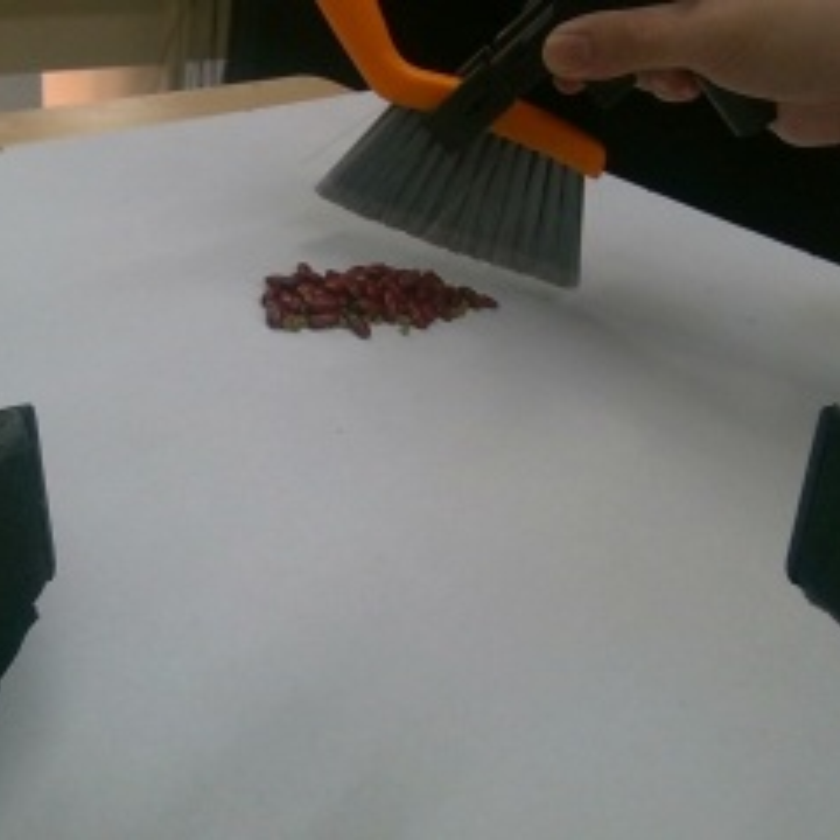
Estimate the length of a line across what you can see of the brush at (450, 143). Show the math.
True span ~ 11.5 cm
Endpoints: (358, 143), (596, 143)
Span in the image = 596 - 358 = 238 px
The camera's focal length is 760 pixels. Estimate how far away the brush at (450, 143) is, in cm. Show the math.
Depth = focal length * true span / span in the image = 760 * 11.5 / 238 = 36.7 cm
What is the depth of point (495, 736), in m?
0.198
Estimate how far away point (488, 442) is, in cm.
29.8
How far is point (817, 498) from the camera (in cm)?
8.8
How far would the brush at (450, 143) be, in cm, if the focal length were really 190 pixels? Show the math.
Depth = focal length * true span / span in the image = 190 * 11.5 / 238 = 9.2 cm
